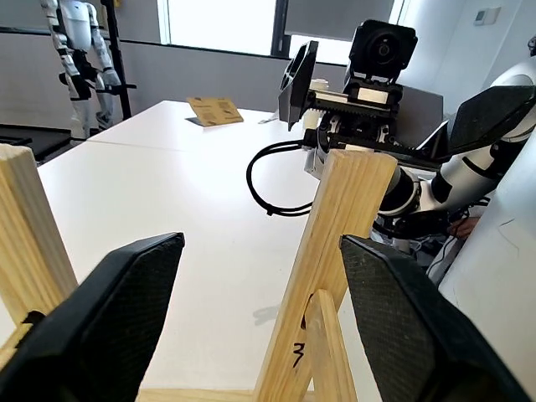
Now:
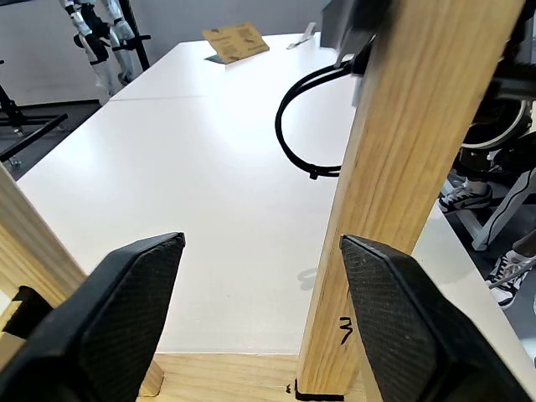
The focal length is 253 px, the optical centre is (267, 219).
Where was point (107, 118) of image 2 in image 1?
[87, 155]
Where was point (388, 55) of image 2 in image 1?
moved
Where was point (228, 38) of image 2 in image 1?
[209, 106]
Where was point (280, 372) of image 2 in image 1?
out of view
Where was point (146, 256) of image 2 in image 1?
on the gripper
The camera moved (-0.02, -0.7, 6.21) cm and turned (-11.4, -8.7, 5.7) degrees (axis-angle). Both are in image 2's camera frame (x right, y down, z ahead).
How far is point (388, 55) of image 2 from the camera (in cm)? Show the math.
Same point in image 1: it moved, so can't triangulate
Depth by eye ≈ 8.0 cm
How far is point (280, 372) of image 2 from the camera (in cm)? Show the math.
Same point in image 1: out of view, so can't triangulate
Depth by eye ≈ 20.8 cm
